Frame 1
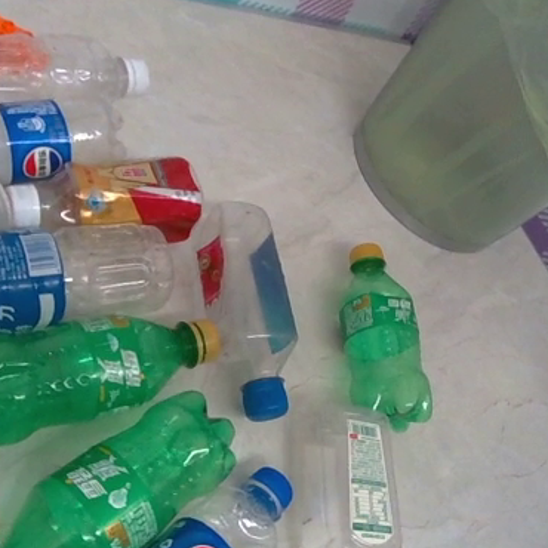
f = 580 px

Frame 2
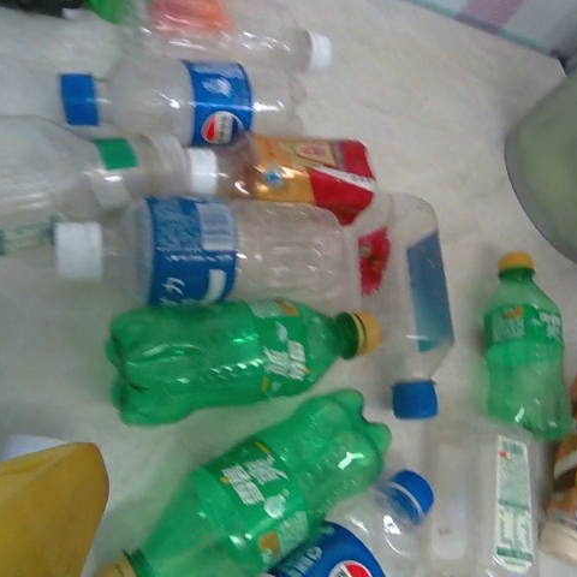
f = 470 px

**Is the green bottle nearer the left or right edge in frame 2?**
right

